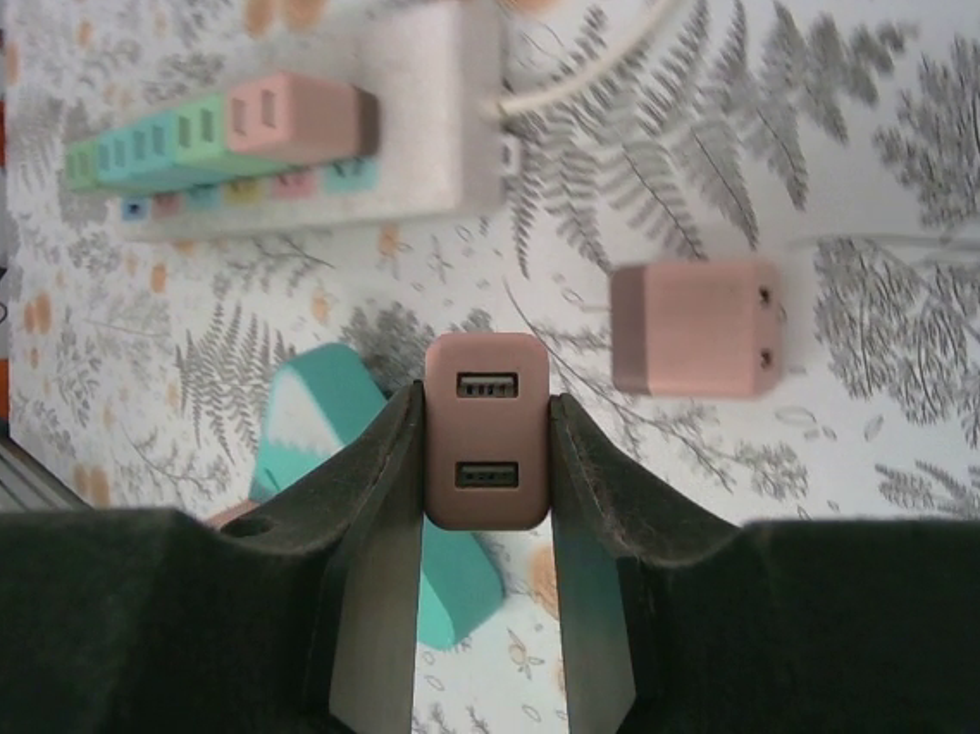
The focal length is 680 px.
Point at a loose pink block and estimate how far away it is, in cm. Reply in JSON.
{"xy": [698, 329], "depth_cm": 19.4}
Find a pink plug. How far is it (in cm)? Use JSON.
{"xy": [486, 476], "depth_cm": 13.5}
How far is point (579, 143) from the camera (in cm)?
24.7
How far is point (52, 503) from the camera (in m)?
0.622
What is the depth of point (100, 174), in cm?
33.6
